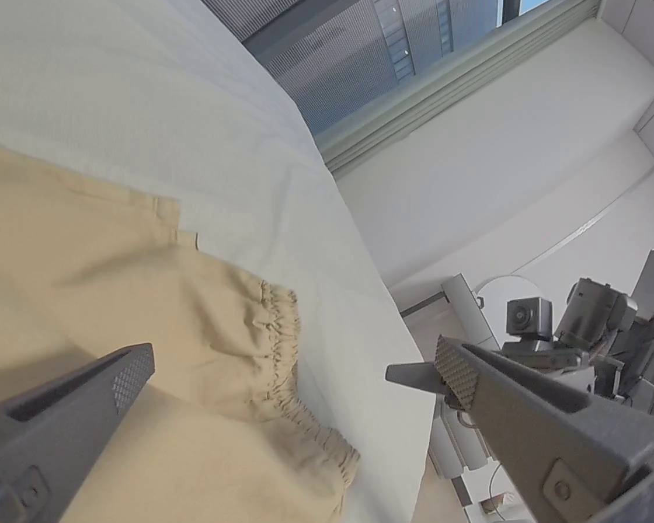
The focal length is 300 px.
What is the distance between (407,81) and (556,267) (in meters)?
1.837

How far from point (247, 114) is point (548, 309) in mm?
598

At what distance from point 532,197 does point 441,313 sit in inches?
42.65

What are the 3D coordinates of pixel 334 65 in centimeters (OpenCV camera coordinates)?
(6.4, -101.5, 137.1)

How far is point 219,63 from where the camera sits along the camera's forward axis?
55.8 centimetres

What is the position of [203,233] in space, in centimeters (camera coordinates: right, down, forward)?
(-11.4, -2.4, 26.7)

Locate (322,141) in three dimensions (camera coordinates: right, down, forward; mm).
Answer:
(-16, -715, 1723)

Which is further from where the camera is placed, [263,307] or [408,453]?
[408,453]

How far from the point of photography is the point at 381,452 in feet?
1.319

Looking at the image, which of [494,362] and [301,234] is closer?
[494,362]

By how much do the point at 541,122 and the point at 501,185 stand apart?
567 mm

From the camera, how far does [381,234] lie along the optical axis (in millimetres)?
2137

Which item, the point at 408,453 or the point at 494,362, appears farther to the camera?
the point at 408,453

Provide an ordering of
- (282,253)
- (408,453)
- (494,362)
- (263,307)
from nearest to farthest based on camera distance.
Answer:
(494,362) < (263,307) < (282,253) < (408,453)

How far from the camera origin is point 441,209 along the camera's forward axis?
2.042m

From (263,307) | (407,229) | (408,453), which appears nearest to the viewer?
(263,307)

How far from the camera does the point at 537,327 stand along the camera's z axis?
21.2 centimetres

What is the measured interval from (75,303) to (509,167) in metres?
2.362

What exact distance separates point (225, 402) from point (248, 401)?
0.018 m

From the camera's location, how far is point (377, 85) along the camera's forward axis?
165.2 cm

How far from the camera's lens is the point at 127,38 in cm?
25.0

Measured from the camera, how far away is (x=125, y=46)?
24.3 cm

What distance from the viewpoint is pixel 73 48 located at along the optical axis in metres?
0.169
